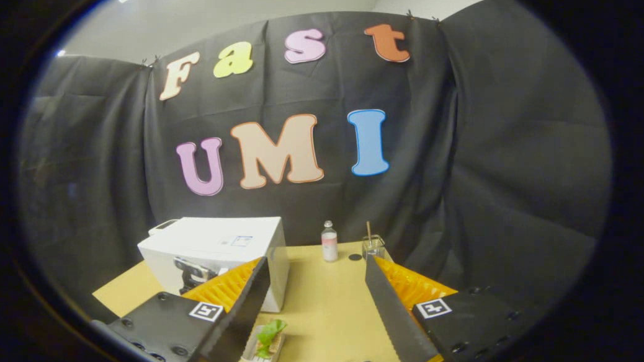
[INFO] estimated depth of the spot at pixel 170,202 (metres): 0.87
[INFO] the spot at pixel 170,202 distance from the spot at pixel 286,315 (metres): 0.92
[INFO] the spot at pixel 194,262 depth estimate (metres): 0.38
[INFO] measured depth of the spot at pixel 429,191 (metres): 0.82
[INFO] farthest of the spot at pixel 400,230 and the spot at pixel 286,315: spot at pixel 400,230
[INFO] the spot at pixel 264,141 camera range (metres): 0.78
